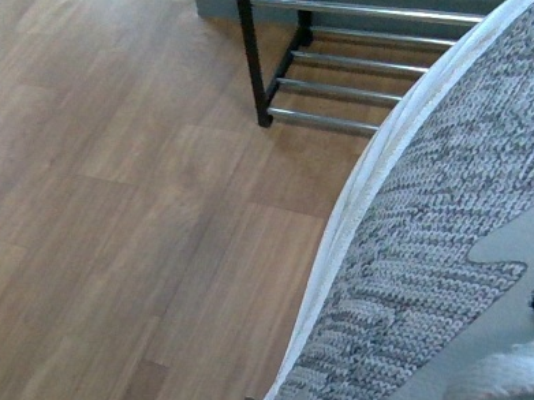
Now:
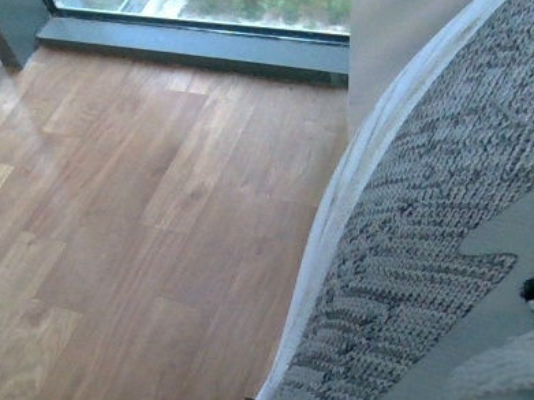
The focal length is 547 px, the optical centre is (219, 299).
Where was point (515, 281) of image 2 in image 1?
moved
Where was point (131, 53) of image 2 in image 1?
hidden
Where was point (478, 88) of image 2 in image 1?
moved
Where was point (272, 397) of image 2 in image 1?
on the gripper
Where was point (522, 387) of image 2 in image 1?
on the gripper
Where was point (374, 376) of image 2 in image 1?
on the gripper
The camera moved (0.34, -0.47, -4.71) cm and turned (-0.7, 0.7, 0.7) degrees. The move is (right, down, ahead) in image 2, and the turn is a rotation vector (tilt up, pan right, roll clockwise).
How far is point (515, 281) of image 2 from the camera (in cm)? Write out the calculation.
Same point in image 1: it moved, so can't triangulate
Depth by eye ≈ 7.1 cm
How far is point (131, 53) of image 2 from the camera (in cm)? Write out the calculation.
Same point in image 1: hidden, so can't triangulate
Depth by eye ≈ 116.2 cm
